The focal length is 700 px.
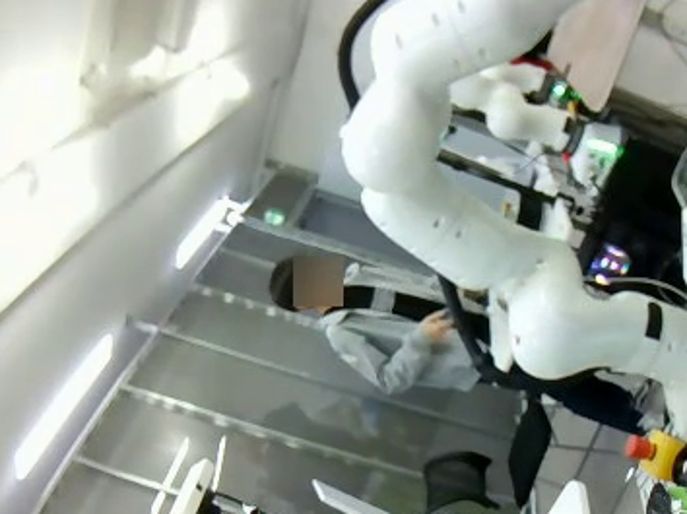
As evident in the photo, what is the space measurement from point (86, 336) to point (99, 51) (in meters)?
1.47

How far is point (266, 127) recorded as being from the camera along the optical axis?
5888 mm

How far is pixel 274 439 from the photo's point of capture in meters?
3.77

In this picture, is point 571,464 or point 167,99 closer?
point 571,464

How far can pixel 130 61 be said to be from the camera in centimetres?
312.8

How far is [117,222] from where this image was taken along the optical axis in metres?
3.53

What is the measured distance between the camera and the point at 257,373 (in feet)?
13.81

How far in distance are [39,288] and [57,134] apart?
667 millimetres

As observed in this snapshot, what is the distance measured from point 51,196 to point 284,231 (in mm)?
2824

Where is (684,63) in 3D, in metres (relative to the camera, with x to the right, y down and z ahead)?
(1.176, -0.723, 2.252)

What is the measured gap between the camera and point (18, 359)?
2.83 metres

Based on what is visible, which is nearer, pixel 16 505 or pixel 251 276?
pixel 16 505

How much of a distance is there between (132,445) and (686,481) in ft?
9.98

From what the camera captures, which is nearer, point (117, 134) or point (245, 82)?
point (117, 134)

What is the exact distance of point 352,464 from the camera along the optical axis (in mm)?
3756

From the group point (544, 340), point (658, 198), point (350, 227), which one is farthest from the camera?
point (350, 227)

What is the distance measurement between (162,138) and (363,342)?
1.68 m

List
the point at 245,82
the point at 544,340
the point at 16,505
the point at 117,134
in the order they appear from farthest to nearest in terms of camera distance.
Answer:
the point at 245,82, the point at 117,134, the point at 16,505, the point at 544,340

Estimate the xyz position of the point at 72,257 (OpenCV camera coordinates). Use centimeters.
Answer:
(-125.4, -2.7, 312.9)

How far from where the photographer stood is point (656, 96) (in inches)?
89.66

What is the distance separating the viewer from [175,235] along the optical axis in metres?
4.51

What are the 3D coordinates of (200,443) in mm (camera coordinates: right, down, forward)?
(-768, 962, 3603)

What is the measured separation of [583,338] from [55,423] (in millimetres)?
2997
